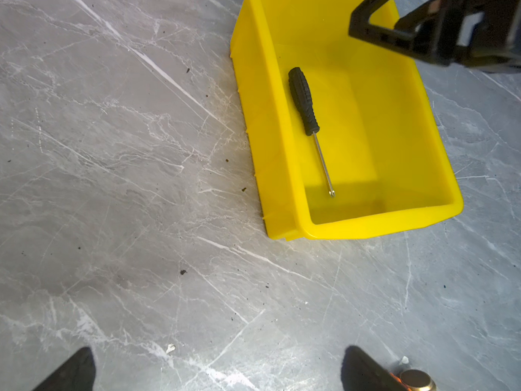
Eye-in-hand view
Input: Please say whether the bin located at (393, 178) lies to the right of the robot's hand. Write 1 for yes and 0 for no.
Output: 1
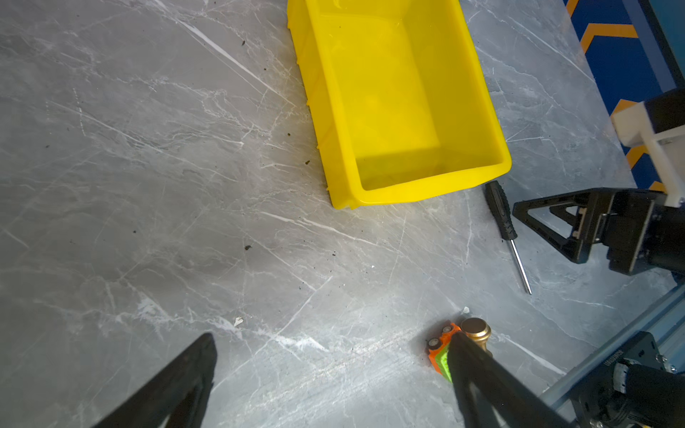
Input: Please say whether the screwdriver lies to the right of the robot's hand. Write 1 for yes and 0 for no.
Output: 1
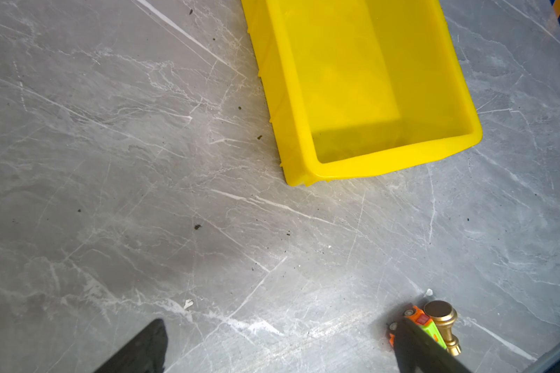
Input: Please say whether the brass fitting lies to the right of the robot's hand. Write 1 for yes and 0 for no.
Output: 1
